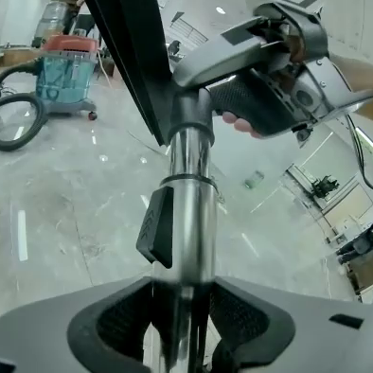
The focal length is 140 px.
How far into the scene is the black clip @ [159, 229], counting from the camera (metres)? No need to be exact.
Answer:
Somewhere near 0.09 m.
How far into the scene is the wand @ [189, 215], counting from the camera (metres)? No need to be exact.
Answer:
Somewhere near 0.10 m.
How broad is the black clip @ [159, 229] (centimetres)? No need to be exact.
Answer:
roughly 2 cm
